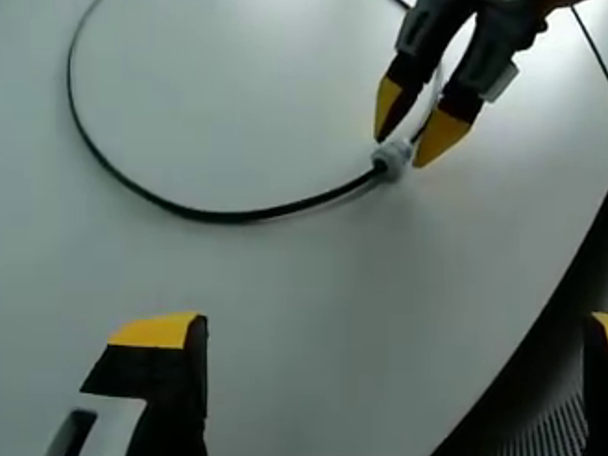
Prompt: What's the distance to the point at (222,108) from the camera position?
Response: 31.0 cm

Prompt: Of the point at (137,34) and the point at (226,205), is the latter farther from the camera?
Response: nope

Prompt: Does the gap between the lens and the point at (342,372) exceed 30 cm?
Response: nope

Prompt: Compare the point at (401,205) with the point at (446,431): which one is closer to the camera?
Response: the point at (446,431)

